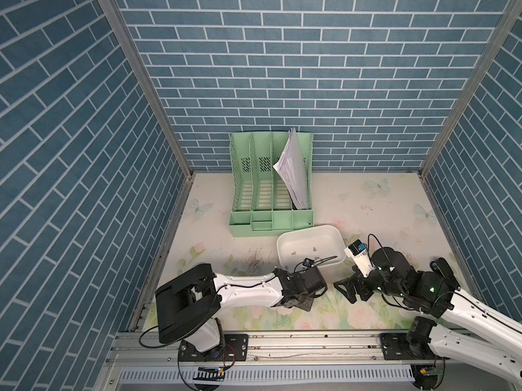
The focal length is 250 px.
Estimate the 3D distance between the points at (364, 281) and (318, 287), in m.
0.124
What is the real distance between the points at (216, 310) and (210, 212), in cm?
70.0
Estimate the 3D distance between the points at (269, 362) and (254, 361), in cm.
4.4
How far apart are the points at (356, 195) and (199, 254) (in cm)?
71.5
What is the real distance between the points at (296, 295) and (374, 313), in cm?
36.2
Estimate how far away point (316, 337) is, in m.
0.784
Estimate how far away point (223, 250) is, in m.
0.959
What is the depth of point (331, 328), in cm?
78.8
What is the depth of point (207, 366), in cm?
72.6
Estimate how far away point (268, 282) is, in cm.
55.9
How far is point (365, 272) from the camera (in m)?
0.655
